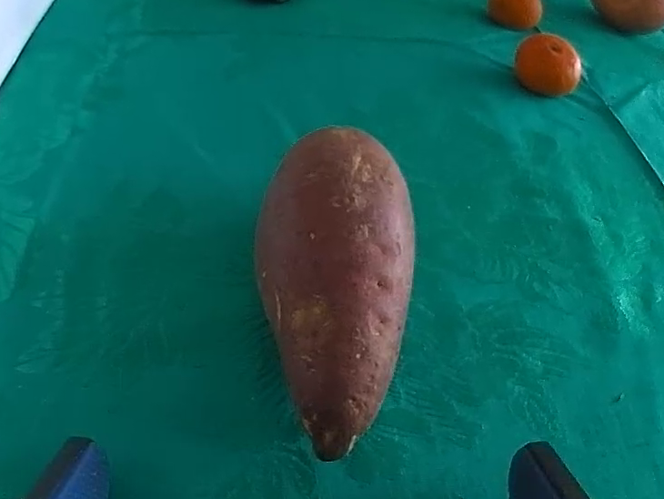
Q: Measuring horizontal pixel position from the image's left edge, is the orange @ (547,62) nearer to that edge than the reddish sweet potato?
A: No
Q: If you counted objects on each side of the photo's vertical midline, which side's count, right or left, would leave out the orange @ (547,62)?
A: Left
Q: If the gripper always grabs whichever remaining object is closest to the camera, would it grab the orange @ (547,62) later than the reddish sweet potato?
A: Yes
